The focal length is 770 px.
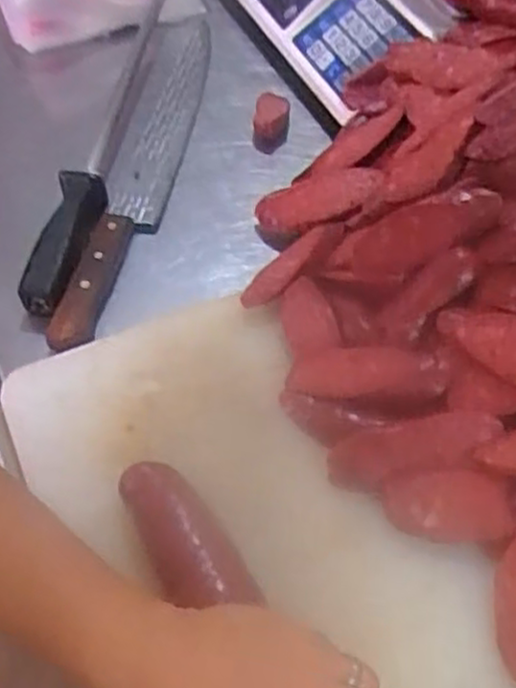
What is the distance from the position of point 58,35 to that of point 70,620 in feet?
1.979

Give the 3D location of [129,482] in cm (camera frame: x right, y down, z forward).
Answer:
(-7.2, 7.7, 42.1)

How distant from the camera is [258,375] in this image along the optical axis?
496 millimetres

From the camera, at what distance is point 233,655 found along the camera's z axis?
31.5 centimetres

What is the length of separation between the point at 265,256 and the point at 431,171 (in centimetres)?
13.4

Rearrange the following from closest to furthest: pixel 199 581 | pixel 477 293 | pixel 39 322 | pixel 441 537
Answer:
1. pixel 199 581
2. pixel 441 537
3. pixel 477 293
4. pixel 39 322

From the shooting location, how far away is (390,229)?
0.505 m

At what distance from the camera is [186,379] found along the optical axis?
489 mm

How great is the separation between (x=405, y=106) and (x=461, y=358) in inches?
9.03

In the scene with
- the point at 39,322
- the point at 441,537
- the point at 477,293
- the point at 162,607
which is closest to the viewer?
the point at 162,607

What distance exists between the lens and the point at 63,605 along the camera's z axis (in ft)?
1.073

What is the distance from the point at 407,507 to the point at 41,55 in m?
0.572

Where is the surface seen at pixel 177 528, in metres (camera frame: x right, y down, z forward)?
(-0.042, 0.096, 0.393)

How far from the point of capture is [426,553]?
416 millimetres

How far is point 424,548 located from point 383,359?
115 mm

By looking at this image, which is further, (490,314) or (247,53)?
(247,53)

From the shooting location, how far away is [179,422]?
474 millimetres

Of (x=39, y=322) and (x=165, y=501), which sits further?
(x=39, y=322)

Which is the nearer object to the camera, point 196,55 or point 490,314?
point 490,314

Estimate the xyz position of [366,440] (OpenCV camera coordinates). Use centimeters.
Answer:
(6.5, 5.8, 45.1)

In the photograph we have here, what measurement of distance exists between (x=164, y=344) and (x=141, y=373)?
0.025 metres

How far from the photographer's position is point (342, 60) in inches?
26.48

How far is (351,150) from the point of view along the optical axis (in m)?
0.598
